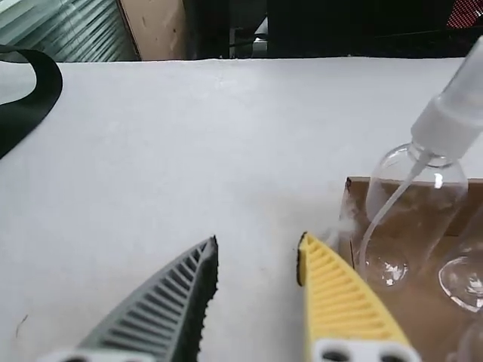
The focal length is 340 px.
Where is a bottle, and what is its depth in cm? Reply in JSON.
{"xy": [406, 210], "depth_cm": 17.4}
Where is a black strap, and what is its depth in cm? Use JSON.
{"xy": [23, 115], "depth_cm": 39.0}
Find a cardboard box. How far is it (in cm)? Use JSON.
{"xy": [432, 320], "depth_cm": 21.6}
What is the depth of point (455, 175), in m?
0.155
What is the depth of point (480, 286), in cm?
22.2
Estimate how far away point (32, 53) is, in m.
0.418
